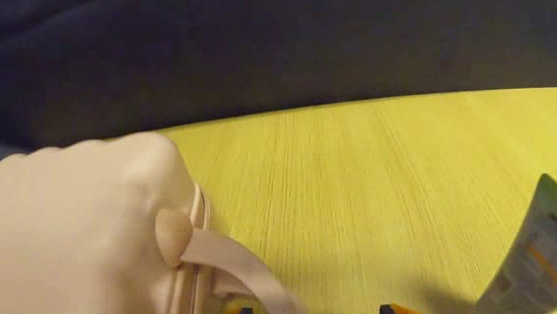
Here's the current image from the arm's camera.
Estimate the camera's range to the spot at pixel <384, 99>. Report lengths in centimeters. 43.9
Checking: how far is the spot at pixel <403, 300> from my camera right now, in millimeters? 203
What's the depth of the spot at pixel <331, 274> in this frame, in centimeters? 23.7
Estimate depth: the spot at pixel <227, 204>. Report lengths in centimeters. 32.8
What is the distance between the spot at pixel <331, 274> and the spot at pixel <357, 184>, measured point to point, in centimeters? 11.7
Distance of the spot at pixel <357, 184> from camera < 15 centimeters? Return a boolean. False
